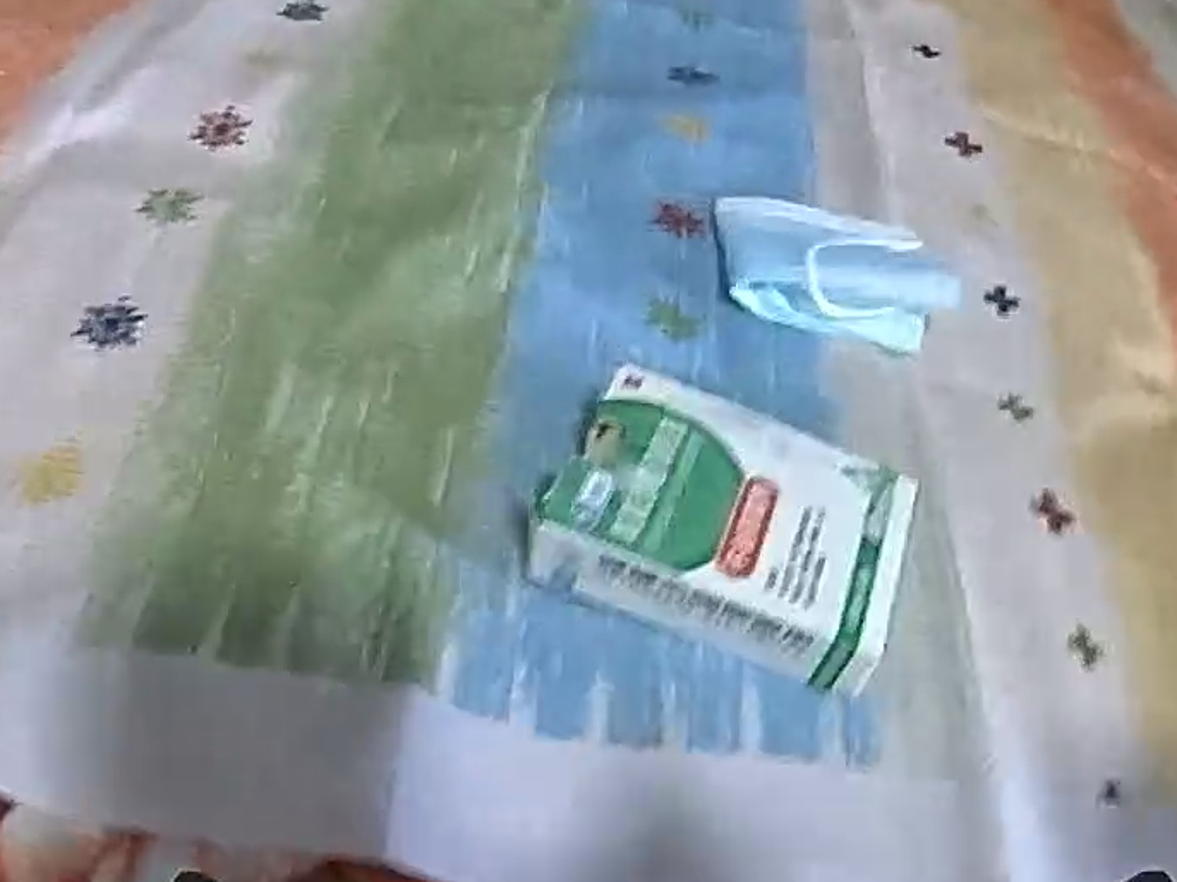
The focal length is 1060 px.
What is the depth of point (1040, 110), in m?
0.555
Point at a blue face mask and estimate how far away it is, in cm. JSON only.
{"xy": [802, 265], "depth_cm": 38.1}
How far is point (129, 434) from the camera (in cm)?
27.9
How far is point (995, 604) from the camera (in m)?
0.330
